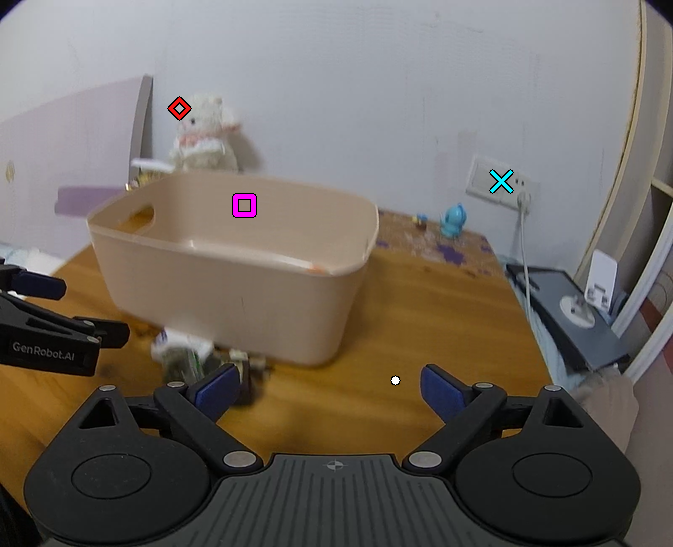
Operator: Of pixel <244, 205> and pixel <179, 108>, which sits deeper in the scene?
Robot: pixel <179, 108>
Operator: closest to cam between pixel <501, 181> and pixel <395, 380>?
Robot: pixel <395, 380>
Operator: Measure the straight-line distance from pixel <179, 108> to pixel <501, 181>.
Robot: 78.2 cm
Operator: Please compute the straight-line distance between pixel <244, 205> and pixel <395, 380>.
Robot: 30.0 cm
